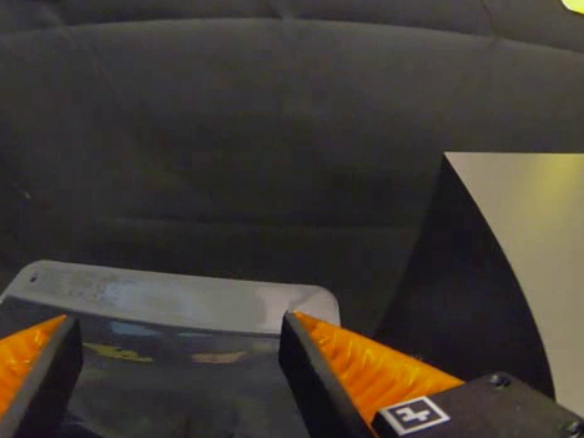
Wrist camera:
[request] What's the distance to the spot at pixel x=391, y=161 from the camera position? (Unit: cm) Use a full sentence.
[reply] The spot at pixel x=391, y=161 is at a depth of 62.4 centimetres.
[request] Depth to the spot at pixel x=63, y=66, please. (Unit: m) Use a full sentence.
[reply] In camera coordinates, the spot at pixel x=63, y=66 has a depth of 0.491 metres.
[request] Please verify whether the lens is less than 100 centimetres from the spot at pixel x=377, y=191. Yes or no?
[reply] yes
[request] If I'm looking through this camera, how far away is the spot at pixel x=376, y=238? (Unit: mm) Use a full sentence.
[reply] The spot at pixel x=376, y=238 lies at roughly 723 millimetres from the camera.
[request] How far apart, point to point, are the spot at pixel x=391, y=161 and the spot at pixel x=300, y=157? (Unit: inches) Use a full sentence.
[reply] The estimated distance from the spot at pixel x=300, y=157 to the spot at pixel x=391, y=161 is 5.7 inches.
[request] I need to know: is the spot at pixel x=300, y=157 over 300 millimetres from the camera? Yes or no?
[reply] yes
